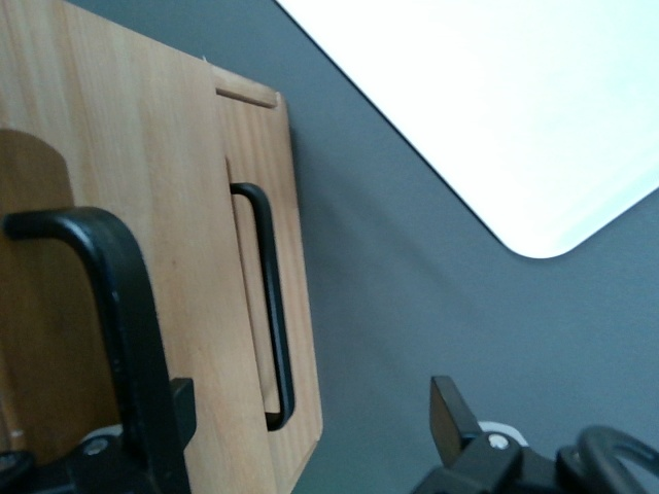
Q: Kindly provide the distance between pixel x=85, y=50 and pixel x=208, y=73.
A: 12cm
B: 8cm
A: B: 8cm
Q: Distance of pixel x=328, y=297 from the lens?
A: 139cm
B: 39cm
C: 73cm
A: B: 39cm
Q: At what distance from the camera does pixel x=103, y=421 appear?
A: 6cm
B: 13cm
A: B: 13cm
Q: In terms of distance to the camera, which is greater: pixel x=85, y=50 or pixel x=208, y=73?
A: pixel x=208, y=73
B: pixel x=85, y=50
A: A: pixel x=208, y=73
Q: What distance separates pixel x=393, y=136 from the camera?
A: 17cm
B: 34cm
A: B: 34cm
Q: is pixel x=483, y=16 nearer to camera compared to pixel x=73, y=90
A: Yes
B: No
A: B: No
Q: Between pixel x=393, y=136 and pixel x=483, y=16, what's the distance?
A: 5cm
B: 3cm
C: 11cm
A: C: 11cm
